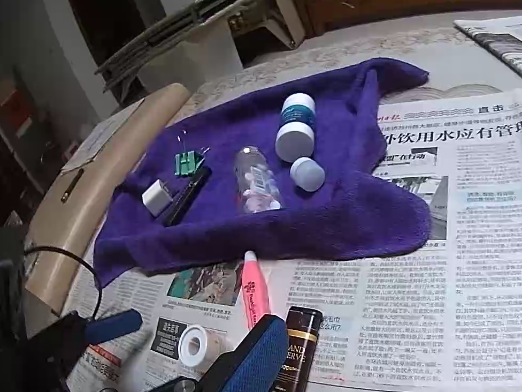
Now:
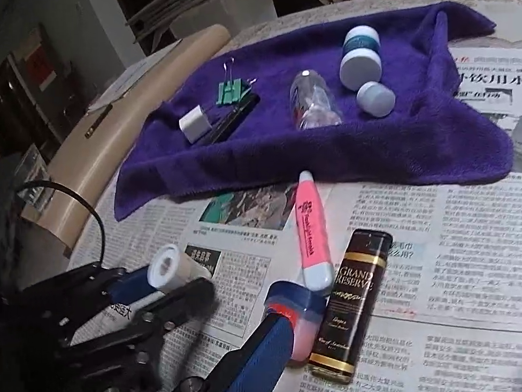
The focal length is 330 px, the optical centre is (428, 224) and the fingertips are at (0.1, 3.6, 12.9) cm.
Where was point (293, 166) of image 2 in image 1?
[238, 247]
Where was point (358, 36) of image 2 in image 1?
[292, 107]
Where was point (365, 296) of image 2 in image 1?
[300, 367]
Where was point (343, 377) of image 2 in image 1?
out of view
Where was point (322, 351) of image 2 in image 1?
out of view
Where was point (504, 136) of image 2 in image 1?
[421, 205]
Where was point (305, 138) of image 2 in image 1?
[243, 224]
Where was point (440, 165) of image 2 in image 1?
[362, 240]
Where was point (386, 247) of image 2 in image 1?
[317, 323]
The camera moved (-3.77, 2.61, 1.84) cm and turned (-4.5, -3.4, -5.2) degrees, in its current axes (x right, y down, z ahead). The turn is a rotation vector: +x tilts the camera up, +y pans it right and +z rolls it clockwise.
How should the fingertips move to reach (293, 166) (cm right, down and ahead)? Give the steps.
In image 1: (238, 247)
Lens distortion: too large to triangulate
Estimated depth ~ 20.4 cm
Right of the camera ~ -9.0 cm
Down from the camera ~ -3.9 cm
From the fingertips = (right, down, depth) - fingertips = (-9.0, -3.9, 20.4) - (0.1, 3.6, 12.9) = (-9.1, -7.5, 7.5) cm
Between the fingers? no
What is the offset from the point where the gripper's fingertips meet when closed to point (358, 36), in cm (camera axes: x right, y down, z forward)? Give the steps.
In image 1: (292, 107)
Lens distortion: too large to triangulate
Estimated depth ~ 25.9 cm
Right of the camera ~ -6.4 cm
Down from the camera ~ -17.0 cm
From the fingertips = (right, down, depth) - fingertips = (-6.4, -17.0, 25.9) - (0.1, 3.6, 12.9) = (-6.5, -20.6, 13.0) cm
Between the fingers? no
